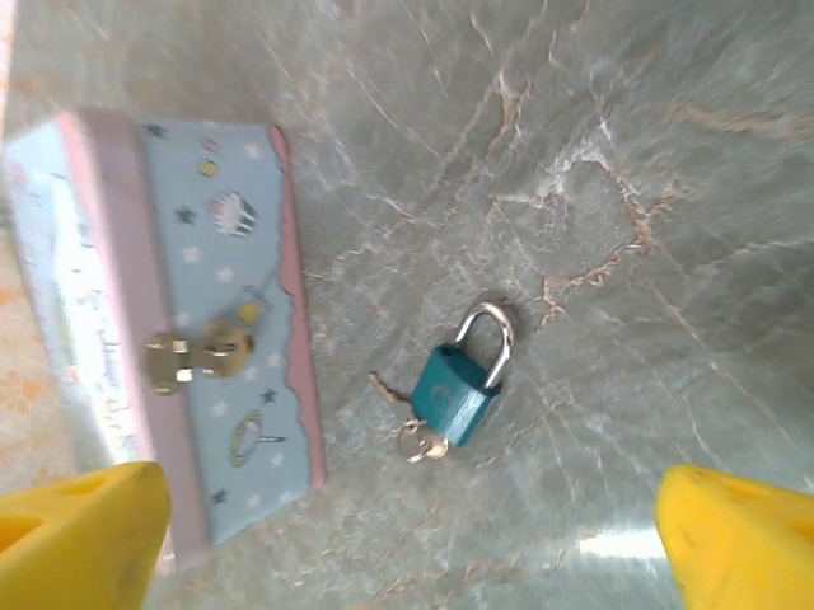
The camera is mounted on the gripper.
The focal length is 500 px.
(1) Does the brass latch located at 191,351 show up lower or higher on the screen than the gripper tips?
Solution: higher
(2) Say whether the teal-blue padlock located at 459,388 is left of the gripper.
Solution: no
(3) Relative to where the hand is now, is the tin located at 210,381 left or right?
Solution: left
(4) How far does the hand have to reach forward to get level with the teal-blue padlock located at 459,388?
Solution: ~5.7 cm
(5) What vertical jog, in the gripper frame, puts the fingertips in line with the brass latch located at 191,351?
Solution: 2.3 cm down
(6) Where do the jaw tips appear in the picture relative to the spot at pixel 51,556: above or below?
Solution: above
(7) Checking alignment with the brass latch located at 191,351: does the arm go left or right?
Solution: left
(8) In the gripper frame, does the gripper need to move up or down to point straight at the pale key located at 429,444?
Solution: down
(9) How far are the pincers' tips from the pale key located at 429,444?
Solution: ~9.1 cm
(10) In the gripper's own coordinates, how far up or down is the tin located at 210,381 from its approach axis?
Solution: 3.8 cm down
